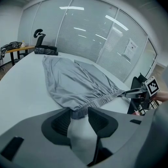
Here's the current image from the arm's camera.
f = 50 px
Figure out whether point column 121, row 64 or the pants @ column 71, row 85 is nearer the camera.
the pants @ column 71, row 85
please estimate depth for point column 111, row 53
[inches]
38.6 in
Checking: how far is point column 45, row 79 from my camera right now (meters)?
0.147 m
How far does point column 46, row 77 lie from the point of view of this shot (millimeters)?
153 mm
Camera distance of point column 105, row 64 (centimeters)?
115.1 cm
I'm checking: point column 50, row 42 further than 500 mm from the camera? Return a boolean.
true
